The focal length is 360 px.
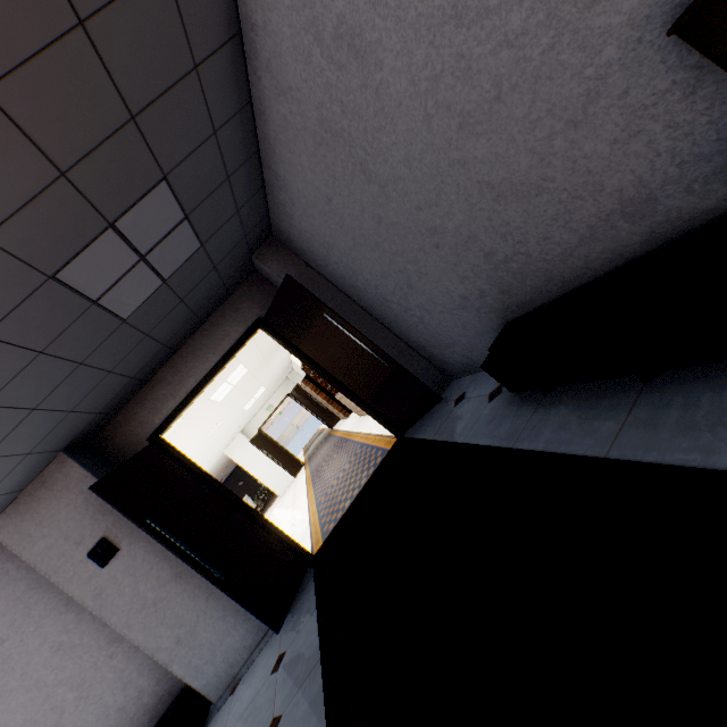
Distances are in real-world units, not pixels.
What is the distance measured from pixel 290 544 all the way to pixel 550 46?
193 inches

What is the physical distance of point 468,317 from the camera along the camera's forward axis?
329cm

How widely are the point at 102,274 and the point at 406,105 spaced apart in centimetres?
238

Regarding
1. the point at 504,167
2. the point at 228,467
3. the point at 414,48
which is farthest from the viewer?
the point at 228,467

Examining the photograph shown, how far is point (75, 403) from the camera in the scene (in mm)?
3516

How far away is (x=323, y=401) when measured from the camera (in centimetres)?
1416

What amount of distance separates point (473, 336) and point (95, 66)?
317 cm

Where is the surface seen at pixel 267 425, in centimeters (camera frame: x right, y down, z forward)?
(-661, 426, 2503)

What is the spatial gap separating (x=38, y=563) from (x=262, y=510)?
15675mm

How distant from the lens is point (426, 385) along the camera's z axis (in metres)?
4.49

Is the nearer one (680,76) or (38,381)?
(680,76)

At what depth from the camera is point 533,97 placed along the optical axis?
155 cm

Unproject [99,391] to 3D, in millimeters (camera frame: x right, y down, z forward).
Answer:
(-2709, 285, 3729)

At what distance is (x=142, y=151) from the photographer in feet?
7.42

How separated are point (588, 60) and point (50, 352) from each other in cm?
366

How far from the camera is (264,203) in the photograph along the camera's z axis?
3.98 metres

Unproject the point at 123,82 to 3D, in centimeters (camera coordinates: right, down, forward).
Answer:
(-125, -146, 189)

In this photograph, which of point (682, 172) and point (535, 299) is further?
point (535, 299)

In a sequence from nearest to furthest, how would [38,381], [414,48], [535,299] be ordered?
[414,48], [535,299], [38,381]

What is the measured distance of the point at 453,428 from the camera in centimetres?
351

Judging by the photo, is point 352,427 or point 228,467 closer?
point 352,427

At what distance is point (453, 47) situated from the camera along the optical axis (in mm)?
1588

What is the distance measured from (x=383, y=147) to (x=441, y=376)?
120 inches
